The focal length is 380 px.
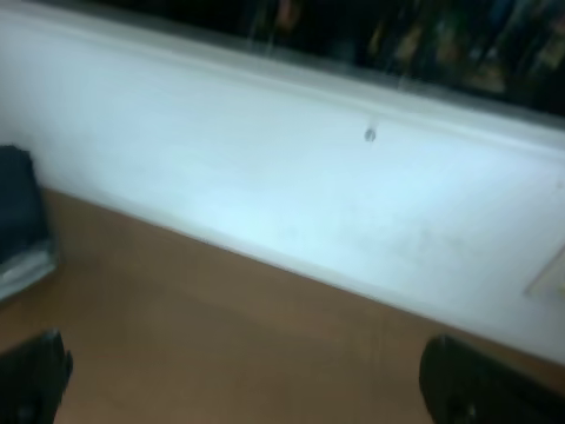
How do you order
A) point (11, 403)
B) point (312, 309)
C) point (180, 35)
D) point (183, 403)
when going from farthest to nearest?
point (312, 309) → point (180, 35) → point (183, 403) → point (11, 403)

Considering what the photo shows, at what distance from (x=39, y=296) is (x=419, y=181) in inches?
26.51

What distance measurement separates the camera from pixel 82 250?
73.1 centimetres

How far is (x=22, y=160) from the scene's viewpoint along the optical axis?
66.9 centimetres

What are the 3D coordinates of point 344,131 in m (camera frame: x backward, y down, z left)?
(-0.619, -0.128, -0.096)

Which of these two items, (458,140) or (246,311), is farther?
(246,311)

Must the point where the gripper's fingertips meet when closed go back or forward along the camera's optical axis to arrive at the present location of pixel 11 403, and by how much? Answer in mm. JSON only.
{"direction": "back", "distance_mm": 27}

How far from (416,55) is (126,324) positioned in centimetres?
63.5

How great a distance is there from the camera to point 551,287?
68.5 centimetres

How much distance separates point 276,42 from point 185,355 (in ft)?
1.761

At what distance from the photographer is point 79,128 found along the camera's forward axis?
2.425 feet

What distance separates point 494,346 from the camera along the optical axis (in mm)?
762

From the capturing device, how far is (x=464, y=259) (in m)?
0.698

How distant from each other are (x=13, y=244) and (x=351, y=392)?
0.598m

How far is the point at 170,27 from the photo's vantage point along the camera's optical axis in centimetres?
64.1

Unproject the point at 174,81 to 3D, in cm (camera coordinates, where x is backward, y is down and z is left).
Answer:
(-63.6, -22.2, 18.5)

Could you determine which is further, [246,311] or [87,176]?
[87,176]

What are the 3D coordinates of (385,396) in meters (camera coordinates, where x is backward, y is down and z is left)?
(-0.630, 0.296, -0.163)

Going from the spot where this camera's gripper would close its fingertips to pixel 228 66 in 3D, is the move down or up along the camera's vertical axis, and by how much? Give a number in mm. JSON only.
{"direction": "up", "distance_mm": 266}

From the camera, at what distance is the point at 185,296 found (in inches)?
27.47

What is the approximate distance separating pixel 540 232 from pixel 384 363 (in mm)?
326

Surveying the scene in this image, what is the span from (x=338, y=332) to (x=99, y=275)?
1.502ft

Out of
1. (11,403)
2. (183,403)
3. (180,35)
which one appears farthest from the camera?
(180,35)

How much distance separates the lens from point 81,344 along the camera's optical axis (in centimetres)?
57.8

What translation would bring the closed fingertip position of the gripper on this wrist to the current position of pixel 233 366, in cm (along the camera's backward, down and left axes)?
(-51.5, 21.5, 7.0)

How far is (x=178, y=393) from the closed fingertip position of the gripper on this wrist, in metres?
0.538

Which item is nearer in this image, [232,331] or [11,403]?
[11,403]
